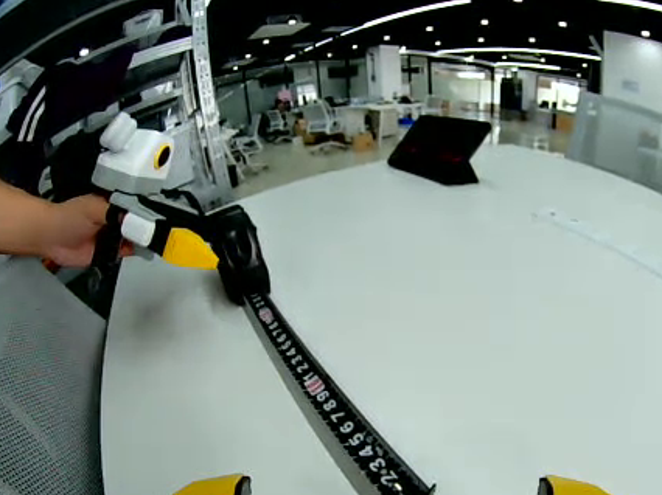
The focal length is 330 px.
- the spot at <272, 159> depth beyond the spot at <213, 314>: 4.1 m
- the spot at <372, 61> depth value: 5.2 m
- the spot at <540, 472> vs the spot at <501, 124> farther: the spot at <501, 124>
